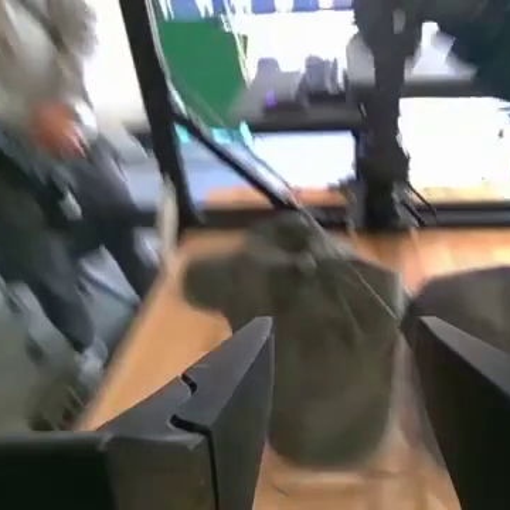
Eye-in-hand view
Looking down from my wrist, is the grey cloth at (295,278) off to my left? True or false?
True.
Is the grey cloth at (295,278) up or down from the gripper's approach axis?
down
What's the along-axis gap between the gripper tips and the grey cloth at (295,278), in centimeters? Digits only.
27.6
